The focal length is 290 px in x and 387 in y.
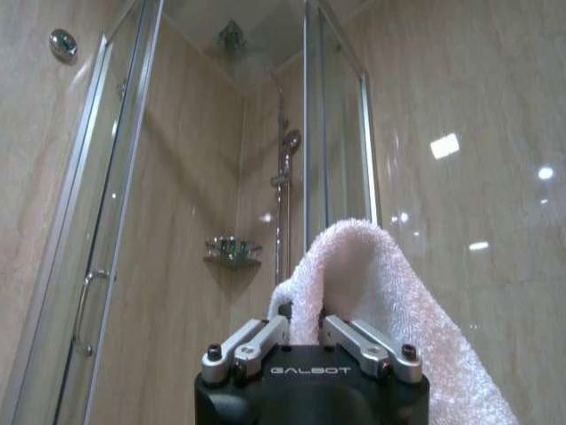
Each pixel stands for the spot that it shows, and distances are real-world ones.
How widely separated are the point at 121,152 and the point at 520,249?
4.105 ft

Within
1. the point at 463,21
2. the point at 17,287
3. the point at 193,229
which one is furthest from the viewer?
the point at 193,229

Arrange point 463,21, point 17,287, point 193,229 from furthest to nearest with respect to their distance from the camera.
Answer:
1. point 193,229
2. point 463,21
3. point 17,287

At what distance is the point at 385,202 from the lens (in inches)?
48.18

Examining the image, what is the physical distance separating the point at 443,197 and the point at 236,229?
3.710 ft

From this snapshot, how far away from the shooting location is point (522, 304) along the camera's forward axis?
87.2 cm

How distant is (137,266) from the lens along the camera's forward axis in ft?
4.149

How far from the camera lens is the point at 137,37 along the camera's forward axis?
3.377 feet

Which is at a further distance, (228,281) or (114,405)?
(228,281)

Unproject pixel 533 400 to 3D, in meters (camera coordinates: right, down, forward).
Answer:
(0.709, 0.398, 0.806)

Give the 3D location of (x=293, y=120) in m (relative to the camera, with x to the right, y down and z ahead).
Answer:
(0.060, -0.397, 1.693)

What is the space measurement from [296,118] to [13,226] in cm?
128.0

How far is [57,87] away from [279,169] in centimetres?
101.4

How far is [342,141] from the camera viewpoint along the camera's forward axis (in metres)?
1.132

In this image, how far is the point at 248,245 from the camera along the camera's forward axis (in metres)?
1.585

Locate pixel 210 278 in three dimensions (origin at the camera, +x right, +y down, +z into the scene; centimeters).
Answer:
(-39.2, 26.6, 156.4)

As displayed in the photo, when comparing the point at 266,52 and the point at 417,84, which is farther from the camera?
the point at 266,52

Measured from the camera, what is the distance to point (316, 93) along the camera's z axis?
103.5cm

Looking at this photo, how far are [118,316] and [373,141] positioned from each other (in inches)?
48.10

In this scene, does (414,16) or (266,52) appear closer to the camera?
(414,16)

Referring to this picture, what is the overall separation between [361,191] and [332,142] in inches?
10.07

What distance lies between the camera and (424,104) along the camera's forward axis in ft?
4.013

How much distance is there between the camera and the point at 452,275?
39.64 inches
